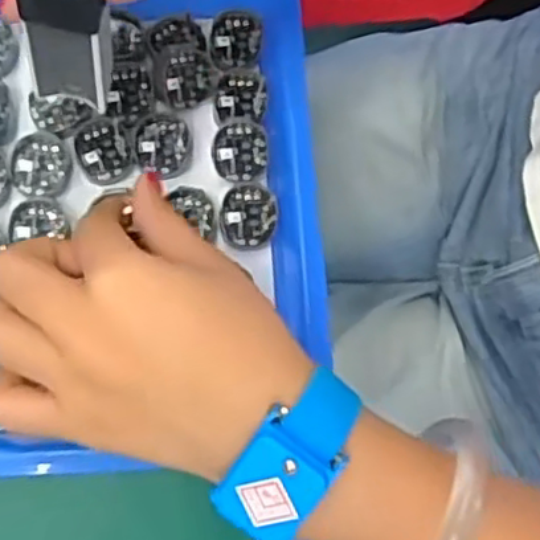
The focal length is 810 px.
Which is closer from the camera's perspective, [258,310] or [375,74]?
[258,310]

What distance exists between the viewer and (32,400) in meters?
0.280

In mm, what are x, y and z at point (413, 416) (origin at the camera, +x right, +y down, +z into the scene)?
(79, 80, 475)

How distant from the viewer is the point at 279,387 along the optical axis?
0.267m

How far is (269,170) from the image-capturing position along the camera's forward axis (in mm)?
365

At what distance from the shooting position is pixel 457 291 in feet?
1.605

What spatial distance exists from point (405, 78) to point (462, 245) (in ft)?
0.352

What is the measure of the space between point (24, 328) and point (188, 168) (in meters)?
0.116

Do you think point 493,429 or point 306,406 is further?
point 493,429

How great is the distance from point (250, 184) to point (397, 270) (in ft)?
0.641

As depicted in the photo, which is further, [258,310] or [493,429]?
[493,429]

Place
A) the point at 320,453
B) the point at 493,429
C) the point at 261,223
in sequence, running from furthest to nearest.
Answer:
the point at 493,429 → the point at 261,223 → the point at 320,453

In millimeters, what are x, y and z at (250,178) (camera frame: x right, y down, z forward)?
(-9, -41, 358)

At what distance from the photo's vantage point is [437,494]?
10.85 inches

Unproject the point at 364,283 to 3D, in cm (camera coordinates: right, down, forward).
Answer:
(6.0, 0.8, 53.0)

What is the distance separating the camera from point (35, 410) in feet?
0.916

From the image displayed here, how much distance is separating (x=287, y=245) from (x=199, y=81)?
84mm

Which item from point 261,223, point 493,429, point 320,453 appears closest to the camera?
point 320,453

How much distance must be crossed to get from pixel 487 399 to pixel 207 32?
0.257 meters

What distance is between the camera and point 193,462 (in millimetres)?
280

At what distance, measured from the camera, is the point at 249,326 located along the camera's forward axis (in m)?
0.275

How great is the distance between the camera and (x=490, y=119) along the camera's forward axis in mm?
470

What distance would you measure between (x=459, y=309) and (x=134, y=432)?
0.862ft
